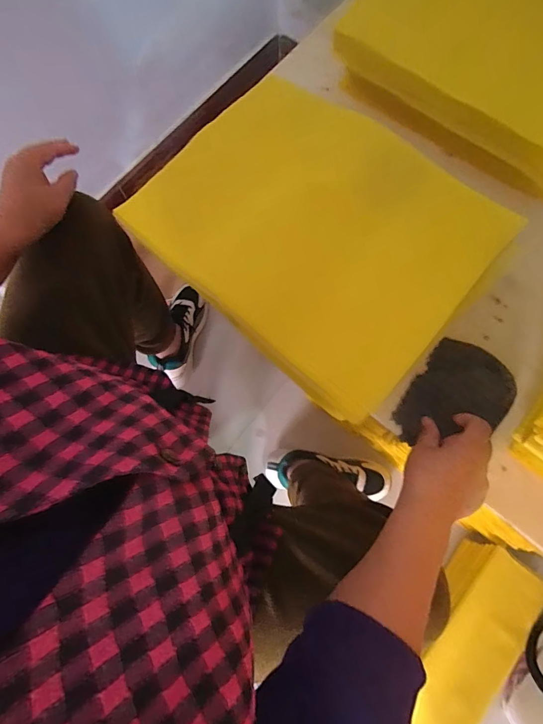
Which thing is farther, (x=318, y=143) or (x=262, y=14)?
(x=262, y=14)

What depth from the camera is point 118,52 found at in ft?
2.284

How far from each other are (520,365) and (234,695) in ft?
1.517

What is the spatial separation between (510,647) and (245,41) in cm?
144.4

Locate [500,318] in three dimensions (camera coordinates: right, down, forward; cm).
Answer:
(29.2, -5.5, 46.6)

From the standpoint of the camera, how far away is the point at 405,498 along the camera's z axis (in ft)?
1.131

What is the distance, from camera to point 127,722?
141 millimetres

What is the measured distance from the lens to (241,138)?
1.455 ft

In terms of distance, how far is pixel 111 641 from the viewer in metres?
0.154

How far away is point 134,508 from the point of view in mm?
184

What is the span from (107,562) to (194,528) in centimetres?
5.3

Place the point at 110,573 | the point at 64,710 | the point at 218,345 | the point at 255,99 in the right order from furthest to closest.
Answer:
the point at 218,345 > the point at 255,99 > the point at 110,573 > the point at 64,710

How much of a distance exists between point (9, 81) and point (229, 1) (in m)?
0.543

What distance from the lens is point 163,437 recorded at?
226 millimetres

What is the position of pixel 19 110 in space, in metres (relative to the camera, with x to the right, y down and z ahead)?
(-0.519, -0.519, 0.754)

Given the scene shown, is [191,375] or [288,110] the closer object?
[288,110]

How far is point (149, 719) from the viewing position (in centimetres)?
14.5

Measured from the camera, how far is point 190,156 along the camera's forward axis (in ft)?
1.430

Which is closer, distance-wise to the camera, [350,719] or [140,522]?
[140,522]

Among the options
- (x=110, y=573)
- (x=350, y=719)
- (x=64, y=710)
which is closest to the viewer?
(x=64, y=710)

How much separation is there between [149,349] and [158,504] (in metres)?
0.567

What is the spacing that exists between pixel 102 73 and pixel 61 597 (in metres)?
0.916

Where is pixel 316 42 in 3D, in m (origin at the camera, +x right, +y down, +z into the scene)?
(0.072, -0.514, 0.589)
